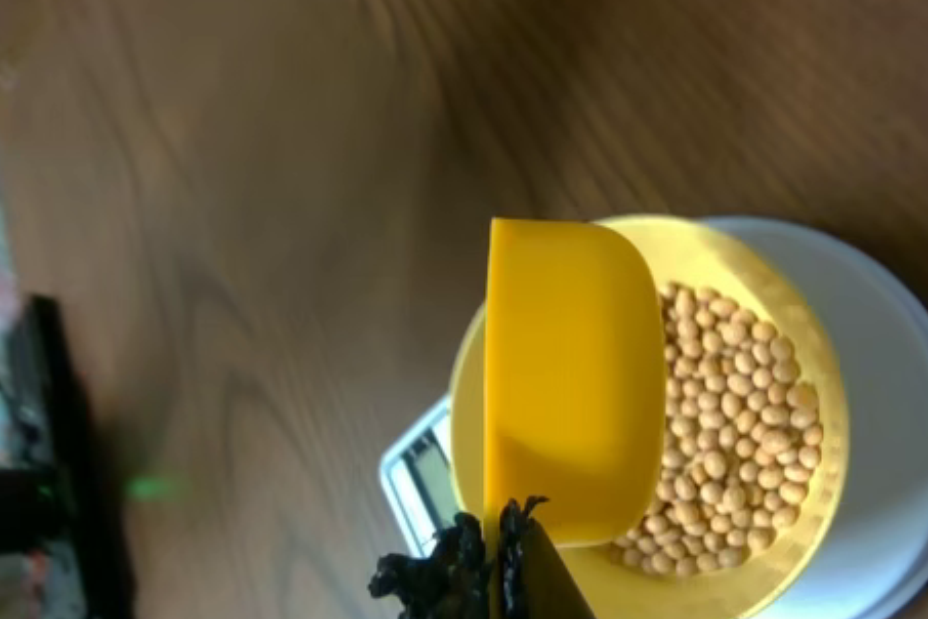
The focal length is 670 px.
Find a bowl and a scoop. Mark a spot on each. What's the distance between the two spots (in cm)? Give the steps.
Bowl: pixel (650, 609), depth ≈ 19.2 cm
Scoop: pixel (572, 337), depth ≈ 11.4 cm
Gap in the image plane ≈ 8.6 cm
Depth gap = 19.2 - 11.4 = 7.8 cm
Distance = sqrt(gap in the image plane^2 + depth gap^2) = sqrt(8.6^2 + 7.8^2) = 11.6 cm
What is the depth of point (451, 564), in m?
0.085
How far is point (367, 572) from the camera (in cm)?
33.9
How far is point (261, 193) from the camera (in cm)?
43.9
